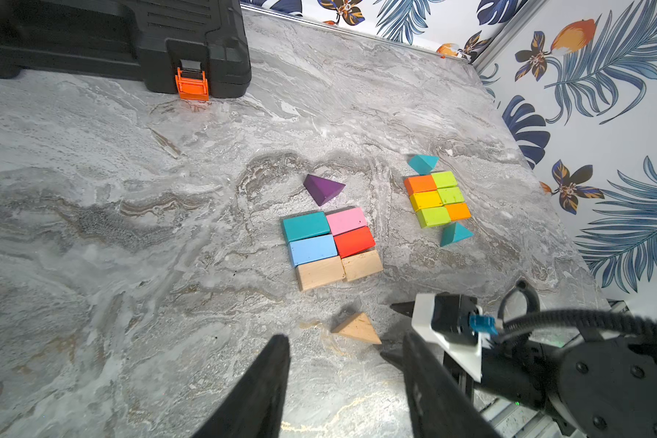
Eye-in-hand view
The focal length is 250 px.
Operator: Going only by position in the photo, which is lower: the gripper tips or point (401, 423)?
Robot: point (401, 423)
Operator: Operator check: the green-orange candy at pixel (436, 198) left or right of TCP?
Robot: right
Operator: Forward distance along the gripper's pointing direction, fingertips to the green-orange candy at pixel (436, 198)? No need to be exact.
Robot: 34 cm
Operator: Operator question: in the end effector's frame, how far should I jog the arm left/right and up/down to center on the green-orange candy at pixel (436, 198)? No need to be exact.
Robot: right: 16 cm and down: 10 cm
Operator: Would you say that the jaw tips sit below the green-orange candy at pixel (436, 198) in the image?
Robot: yes
